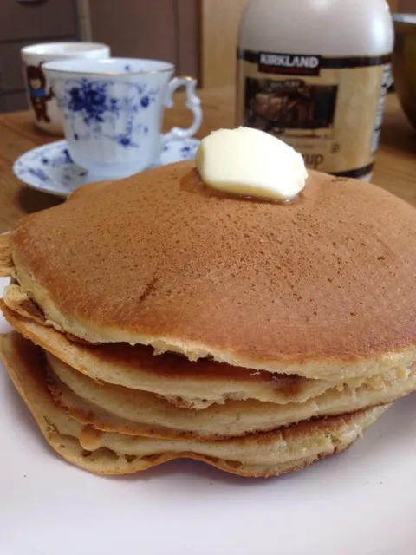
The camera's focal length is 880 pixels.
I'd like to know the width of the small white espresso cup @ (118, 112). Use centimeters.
Something like 8.2 centimeters.

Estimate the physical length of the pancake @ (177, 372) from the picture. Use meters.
Somewhere around 0.145 meters.

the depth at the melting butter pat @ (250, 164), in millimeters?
It's 347 millimeters away.

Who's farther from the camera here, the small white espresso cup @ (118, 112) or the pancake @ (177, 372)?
The small white espresso cup is farther.

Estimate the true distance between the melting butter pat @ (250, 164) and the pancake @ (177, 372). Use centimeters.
I'd say 8.9 centimeters.

